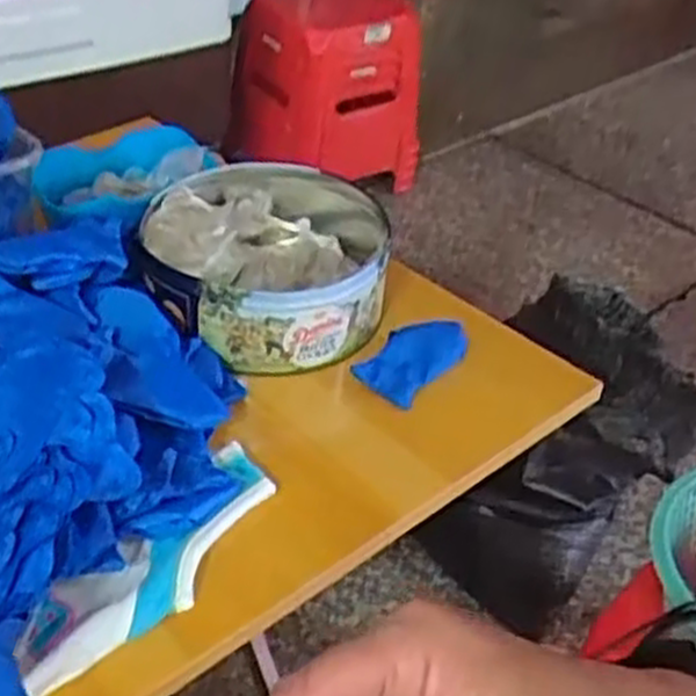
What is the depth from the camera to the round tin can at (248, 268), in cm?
74.2
